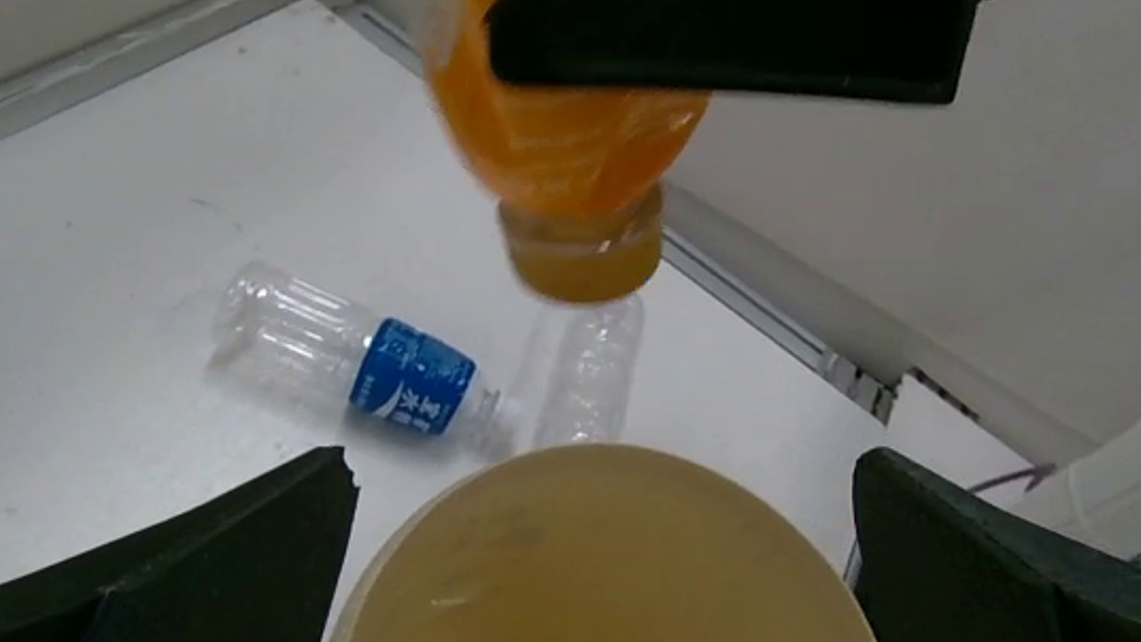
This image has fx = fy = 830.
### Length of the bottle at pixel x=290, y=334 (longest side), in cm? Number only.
20.3

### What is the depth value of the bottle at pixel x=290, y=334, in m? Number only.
0.586

